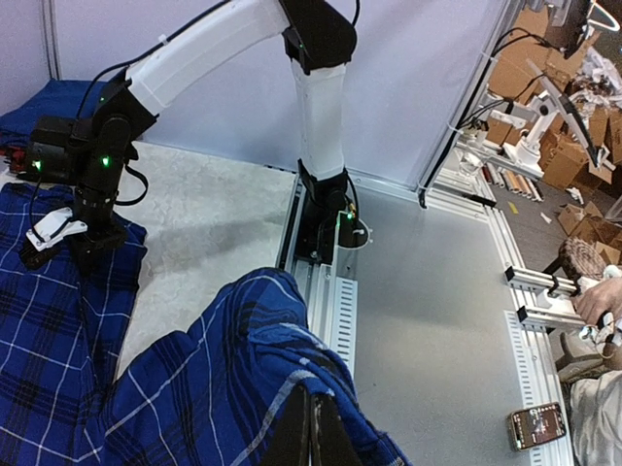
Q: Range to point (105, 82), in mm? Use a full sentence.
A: Measured from the camera, point (105, 82) is 625 mm away.
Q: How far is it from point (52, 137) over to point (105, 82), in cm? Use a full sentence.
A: In the real scene, point (52, 137) and point (105, 82) are separated by 47 cm, point to point.
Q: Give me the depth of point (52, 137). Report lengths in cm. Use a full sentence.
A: The camera sees point (52, 137) at a depth of 28 cm.
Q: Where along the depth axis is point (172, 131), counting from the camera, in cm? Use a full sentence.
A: The camera is separated from point (172, 131) by 75 cm.
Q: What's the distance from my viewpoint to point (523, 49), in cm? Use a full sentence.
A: The estimated depth of point (523, 49) from the camera is 242 cm.
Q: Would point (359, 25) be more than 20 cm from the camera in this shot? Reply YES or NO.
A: YES
